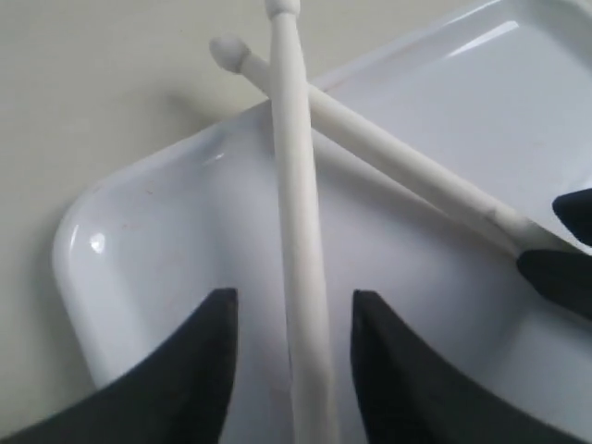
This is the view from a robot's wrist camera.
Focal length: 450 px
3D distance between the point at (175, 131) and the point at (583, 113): 17.9 centimetres
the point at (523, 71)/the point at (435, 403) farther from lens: the point at (523, 71)
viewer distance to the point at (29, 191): 18.5 centimetres
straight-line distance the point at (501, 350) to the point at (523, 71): 12.7 centimetres
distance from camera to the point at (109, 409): 6.5 centimetres
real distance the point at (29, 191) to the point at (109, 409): 14.8 centimetres
